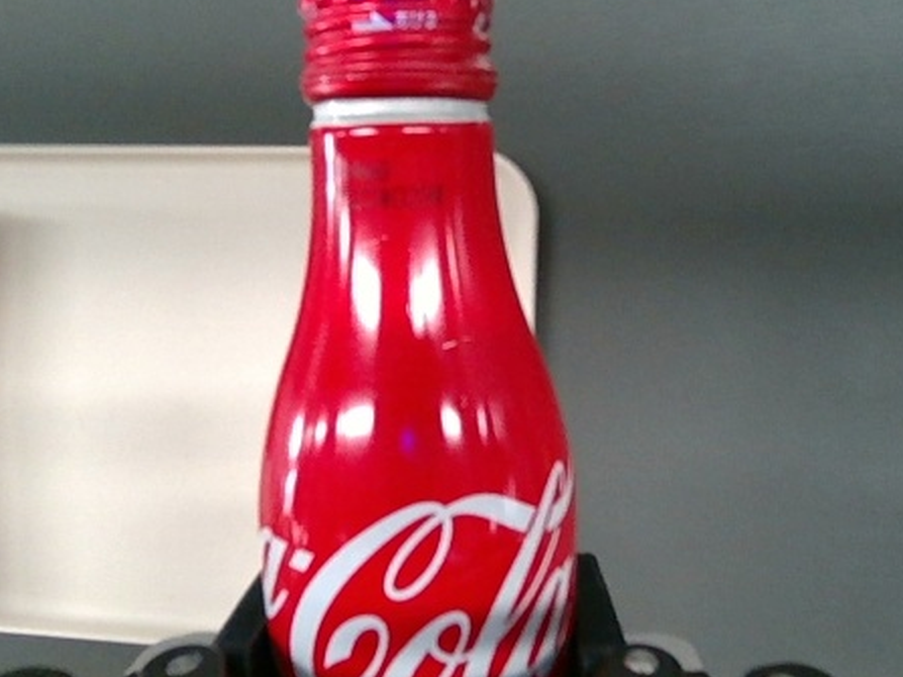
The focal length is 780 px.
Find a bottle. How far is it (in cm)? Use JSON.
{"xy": [419, 479], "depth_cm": 9.9}
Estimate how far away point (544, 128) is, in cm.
39.6
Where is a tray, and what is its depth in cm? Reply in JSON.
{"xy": [124, 281], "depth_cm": 42.1}
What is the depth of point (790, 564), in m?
0.389
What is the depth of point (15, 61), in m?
0.423
